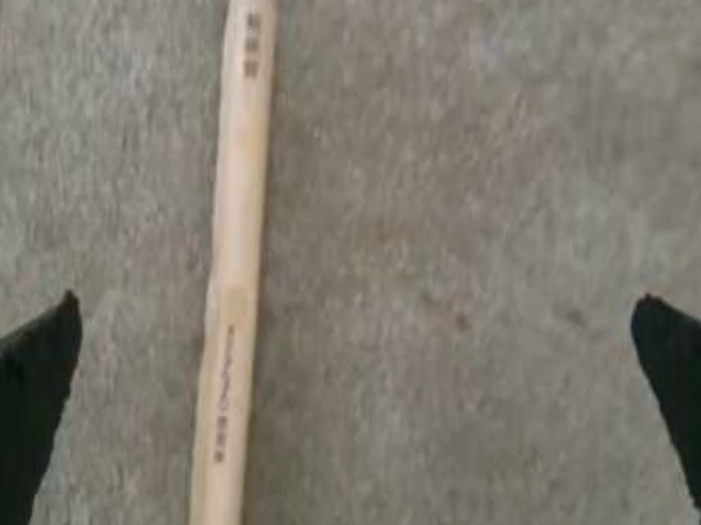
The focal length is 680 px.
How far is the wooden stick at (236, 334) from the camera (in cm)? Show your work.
Real size ≈ 1.9 cm
Edge pixels: (203, 332), (256, 336)
Size in pixels = √((256 − 203)² + (336 − 332)²) = 53 px
Depth = focal length × real size ÷ size in pixels = 680 × 1.9 ÷ 53 = 24.4 cm
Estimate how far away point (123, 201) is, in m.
0.26
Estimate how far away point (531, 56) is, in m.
0.26
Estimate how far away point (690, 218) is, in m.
0.26
